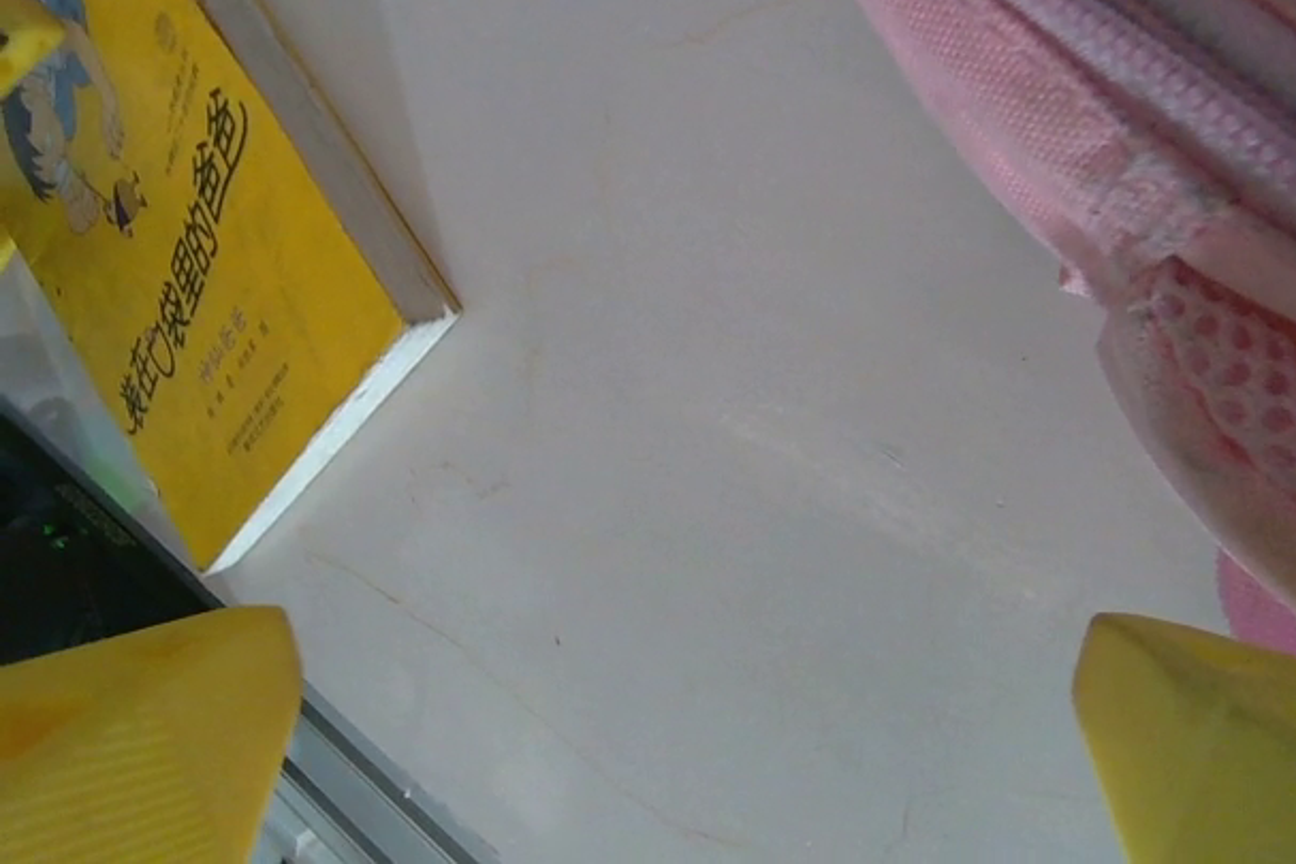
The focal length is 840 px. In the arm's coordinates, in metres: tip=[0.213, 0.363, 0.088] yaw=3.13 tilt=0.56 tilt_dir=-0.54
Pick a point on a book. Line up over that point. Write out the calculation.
Book: pixel (244, 293)
Going straight down, the gripper lands at: (873, 469)
Error right in the image ≈ -0.162 m
Error up in the image ≈ 0.024 m
Image right, in the arm's axes = (cos(yaw), sin(yaw)) = (cos(3.13), sin(3.13)) = (-1.000, 0.012)
Image up, in the arm's axes = (-sin(yaw), cos(yaw)) = (-0.012, -1.000)
Move = error right × image right + error up × image up = -0.162 × (-1.000, 0.012) + 0.024 × (-0.012, -1.000) = (0.162, -0.026) m
New position = tip + move = (0.213, 0.363) + (0.162, -0.026) = (0.375, 0.337) m
Distance to move = √(0.162² + (-0.026)²) = 0.164 m
Lined up before the move (within 0.02 m)? 0.164 ≥ 0.02, so no
